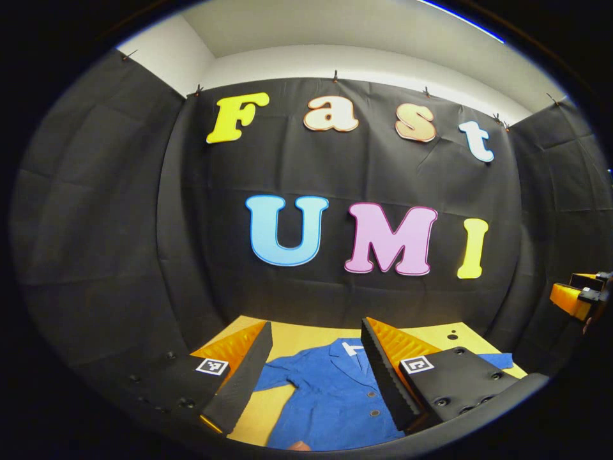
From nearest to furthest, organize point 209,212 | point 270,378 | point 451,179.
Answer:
point 270,378 → point 451,179 → point 209,212

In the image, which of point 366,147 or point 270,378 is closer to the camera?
point 270,378

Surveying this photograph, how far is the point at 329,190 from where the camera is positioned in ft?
2.61

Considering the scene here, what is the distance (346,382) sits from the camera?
0.45m

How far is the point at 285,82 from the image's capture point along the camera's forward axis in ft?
2.61

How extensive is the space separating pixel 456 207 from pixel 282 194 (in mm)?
747

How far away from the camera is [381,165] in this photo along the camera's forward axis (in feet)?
2.44

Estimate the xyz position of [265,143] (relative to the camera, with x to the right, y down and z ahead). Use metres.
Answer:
(-0.182, -0.430, 0.808)

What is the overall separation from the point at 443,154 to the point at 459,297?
75.4 centimetres

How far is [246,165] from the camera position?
82.1 centimetres

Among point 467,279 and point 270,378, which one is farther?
point 467,279

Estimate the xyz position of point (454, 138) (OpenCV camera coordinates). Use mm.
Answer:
(689, -497, 674)

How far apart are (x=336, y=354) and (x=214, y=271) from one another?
697 mm

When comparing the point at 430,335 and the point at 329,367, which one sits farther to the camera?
the point at 430,335

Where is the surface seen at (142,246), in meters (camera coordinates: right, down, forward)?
(-0.754, 0.082, 0.711)

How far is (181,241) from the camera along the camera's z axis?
0.86 meters

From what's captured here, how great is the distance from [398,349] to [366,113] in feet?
3.17

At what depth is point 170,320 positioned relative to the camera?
76.9 cm

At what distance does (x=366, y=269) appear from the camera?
78.5cm

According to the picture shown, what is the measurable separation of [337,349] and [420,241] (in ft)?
1.92

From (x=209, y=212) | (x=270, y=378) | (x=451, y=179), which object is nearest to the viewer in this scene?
(x=270, y=378)

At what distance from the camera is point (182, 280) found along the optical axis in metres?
0.86

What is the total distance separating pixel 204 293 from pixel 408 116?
1407mm
